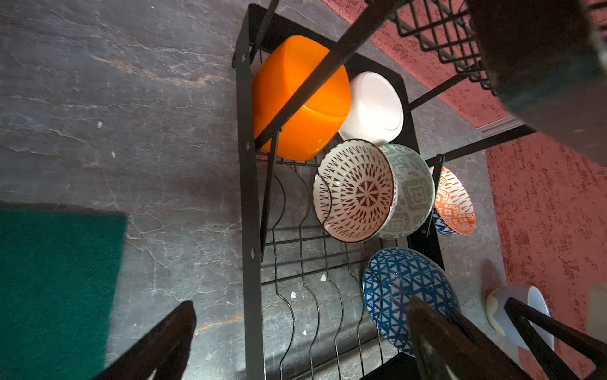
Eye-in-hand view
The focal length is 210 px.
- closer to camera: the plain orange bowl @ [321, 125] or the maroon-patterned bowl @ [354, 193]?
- That would be the plain orange bowl.
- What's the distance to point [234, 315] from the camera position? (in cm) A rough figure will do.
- 22 cm.
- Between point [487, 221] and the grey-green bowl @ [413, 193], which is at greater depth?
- Point [487, 221].
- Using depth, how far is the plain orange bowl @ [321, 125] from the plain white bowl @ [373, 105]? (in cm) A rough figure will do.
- roughly 12 cm
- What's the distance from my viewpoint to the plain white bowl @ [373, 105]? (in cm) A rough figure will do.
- The plain white bowl @ [373, 105] sits about 30 cm away.
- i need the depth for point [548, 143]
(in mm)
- Roughly 608 mm from the viewpoint.
